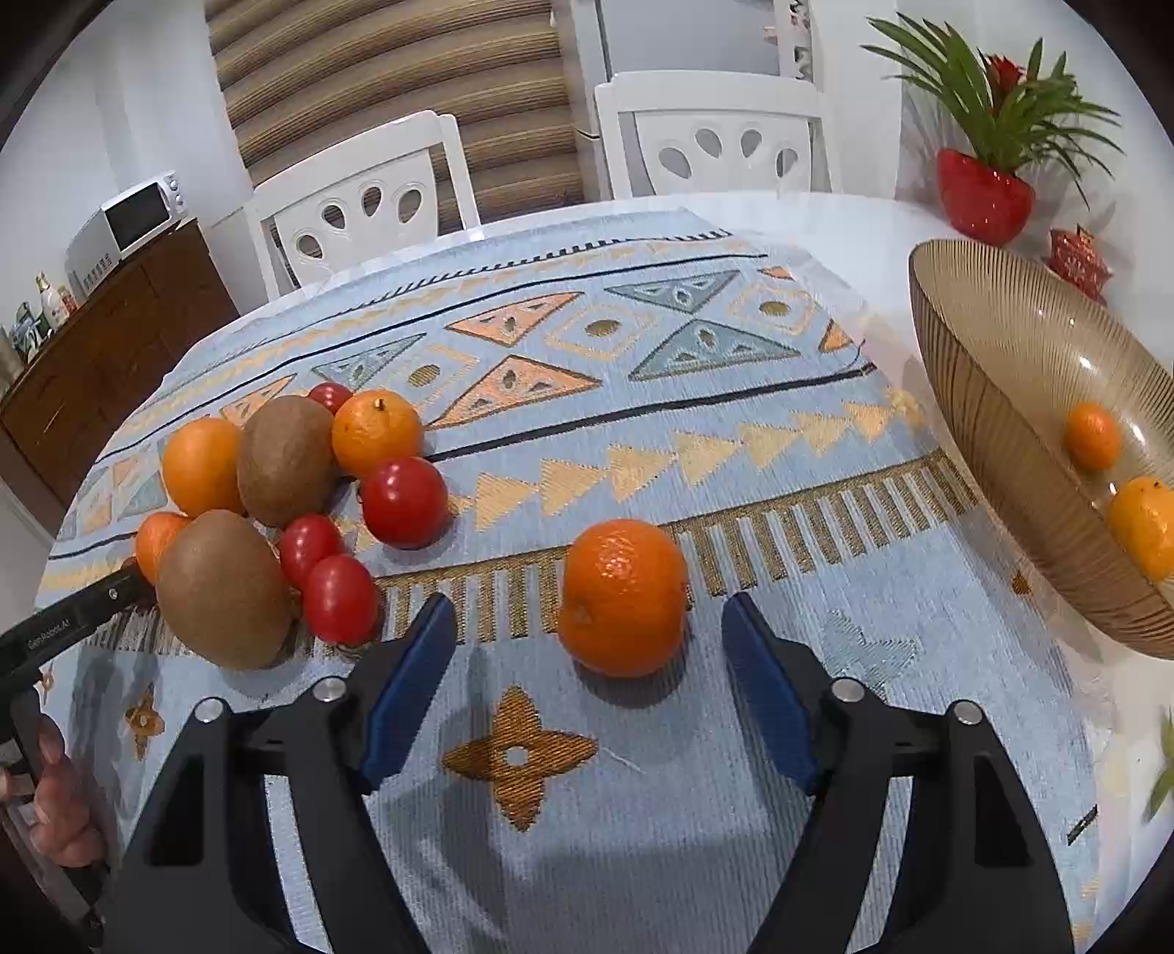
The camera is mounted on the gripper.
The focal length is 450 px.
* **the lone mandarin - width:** 3 cm
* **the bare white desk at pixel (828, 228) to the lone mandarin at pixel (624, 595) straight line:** 44 cm
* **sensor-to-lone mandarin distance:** 10 cm
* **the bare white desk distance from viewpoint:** 35 cm
